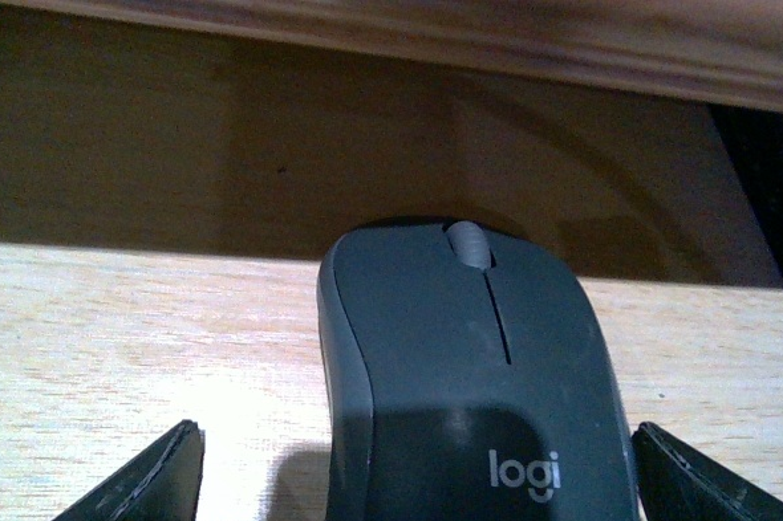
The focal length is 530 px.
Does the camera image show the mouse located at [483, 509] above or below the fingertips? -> below
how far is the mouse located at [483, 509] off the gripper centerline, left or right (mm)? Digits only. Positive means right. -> +11
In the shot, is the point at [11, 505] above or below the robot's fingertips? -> below
